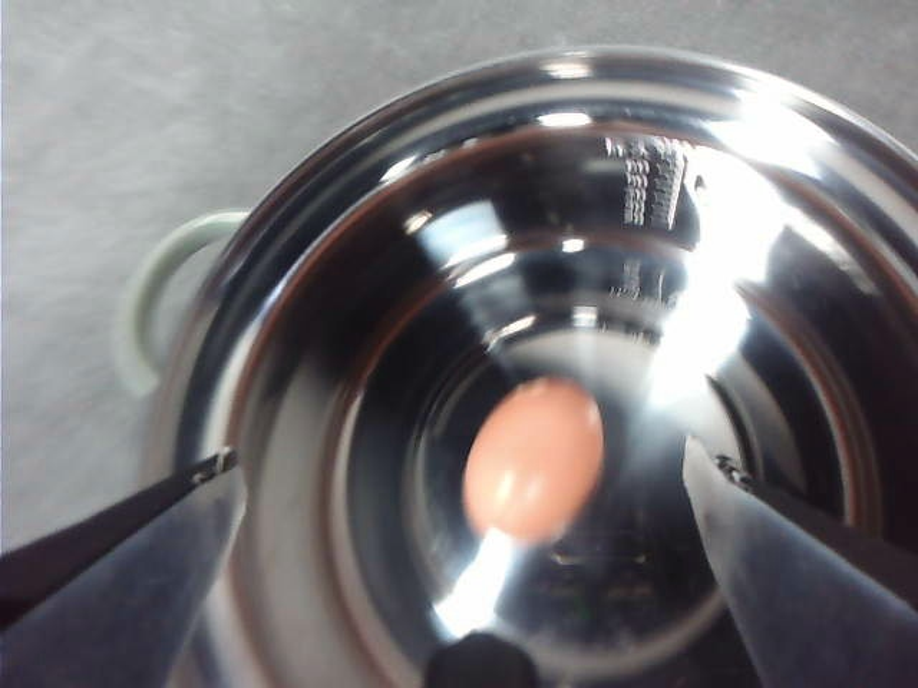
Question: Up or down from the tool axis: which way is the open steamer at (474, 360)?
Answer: Down

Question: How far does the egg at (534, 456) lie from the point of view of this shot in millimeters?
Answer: Approx. 210 mm

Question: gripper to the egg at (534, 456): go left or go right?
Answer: Right

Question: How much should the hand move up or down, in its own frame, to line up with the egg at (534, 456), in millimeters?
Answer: 38 mm down

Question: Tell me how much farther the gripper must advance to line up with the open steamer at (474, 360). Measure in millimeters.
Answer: Approx. 134 mm

